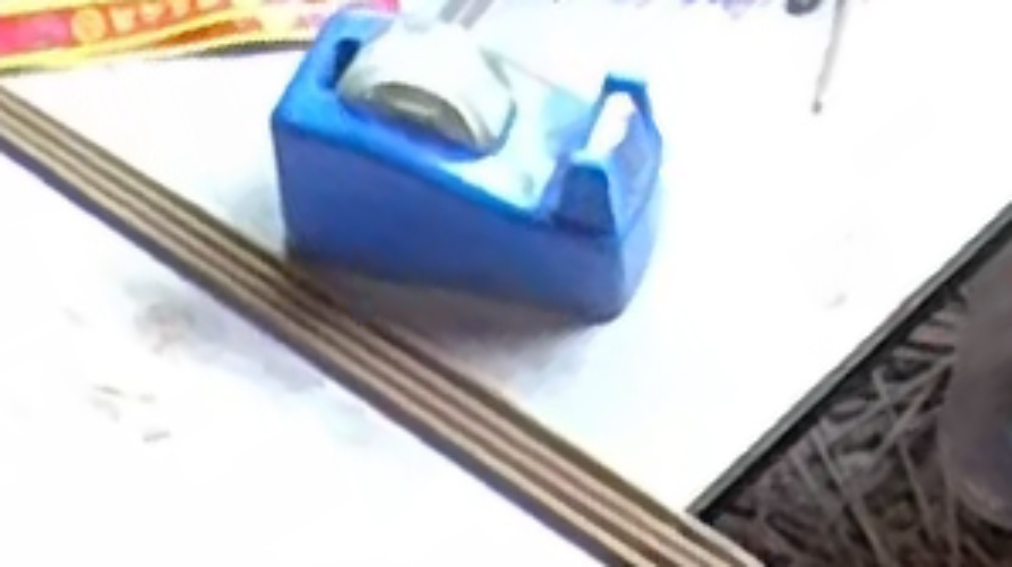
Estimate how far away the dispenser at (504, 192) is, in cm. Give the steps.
Edges: (269, 119), (659, 211)
Physical span ≈ 10.7 cm
Span in the image = √((659 - 269)² + (211 - 119)²) = 401 px
Focal length ≈ 1910 px
Depth = focal length · physical span / span in the image = 1910 · 10.7 / 401 = 51.0 cm
